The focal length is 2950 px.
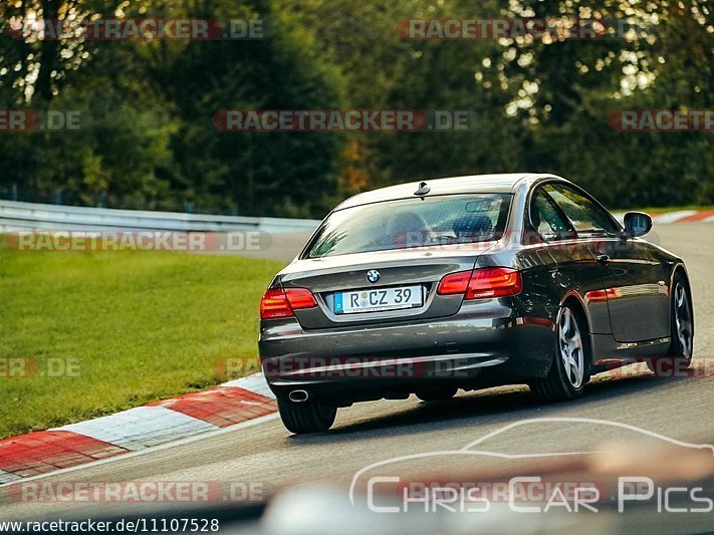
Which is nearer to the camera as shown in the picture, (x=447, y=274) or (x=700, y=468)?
(x=700, y=468)

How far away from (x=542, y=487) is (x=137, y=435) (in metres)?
8.60

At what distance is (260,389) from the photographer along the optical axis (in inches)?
974

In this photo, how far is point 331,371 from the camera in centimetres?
1858

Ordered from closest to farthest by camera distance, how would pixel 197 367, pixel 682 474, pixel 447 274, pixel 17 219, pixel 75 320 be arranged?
pixel 682 474, pixel 447 274, pixel 197 367, pixel 75 320, pixel 17 219

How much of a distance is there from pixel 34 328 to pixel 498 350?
17.0 meters

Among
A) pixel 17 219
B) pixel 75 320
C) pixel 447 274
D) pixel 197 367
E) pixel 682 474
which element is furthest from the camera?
pixel 17 219

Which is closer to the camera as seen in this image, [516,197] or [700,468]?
[700,468]

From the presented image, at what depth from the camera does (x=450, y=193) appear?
65.6 ft

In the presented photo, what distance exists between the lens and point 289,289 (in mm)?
19045

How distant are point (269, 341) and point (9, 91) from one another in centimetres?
5552

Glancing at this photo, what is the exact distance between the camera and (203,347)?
30085 millimetres

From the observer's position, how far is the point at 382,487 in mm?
14384

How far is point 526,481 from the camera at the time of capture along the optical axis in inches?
545

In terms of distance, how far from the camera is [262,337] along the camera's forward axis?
1928cm

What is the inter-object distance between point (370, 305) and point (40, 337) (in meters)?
14.9

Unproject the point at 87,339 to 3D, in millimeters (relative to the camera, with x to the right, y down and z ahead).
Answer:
(-2945, 791, 32296)

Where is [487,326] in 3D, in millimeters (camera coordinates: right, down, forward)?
(797, 362, 18036)

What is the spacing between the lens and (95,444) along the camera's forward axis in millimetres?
21255

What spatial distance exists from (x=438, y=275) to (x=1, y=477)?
3402mm

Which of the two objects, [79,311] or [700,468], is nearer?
[700,468]

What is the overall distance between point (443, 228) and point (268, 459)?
7.70 feet

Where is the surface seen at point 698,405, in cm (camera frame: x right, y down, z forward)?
(211, 85, 1825)
